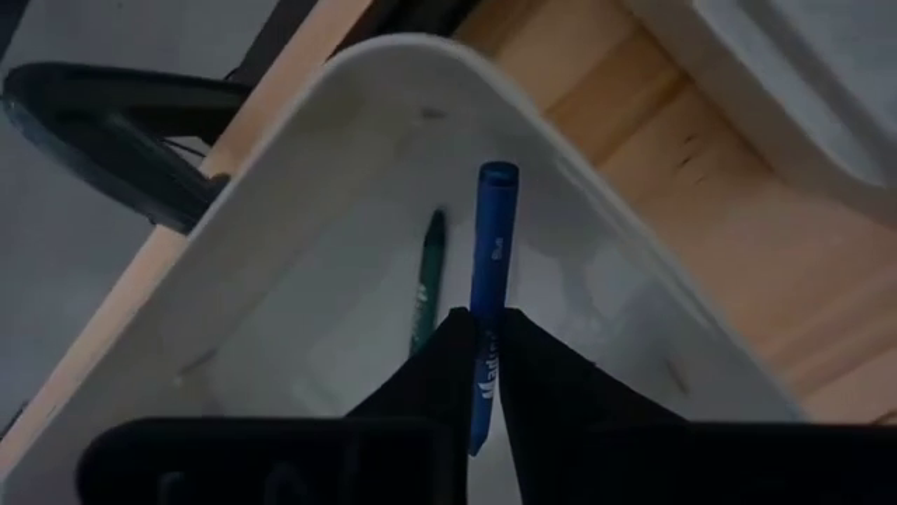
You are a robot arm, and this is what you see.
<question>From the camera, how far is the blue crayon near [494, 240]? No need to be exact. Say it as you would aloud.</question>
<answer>Nine centimetres.</answer>
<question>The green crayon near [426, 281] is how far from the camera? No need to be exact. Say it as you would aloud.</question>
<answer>Seventeen centimetres.</answer>
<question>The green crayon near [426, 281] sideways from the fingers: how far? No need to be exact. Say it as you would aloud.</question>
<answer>Left: two centimetres.</answer>
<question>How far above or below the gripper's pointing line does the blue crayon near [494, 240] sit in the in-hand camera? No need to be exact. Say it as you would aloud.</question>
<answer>Up: three centimetres.</answer>
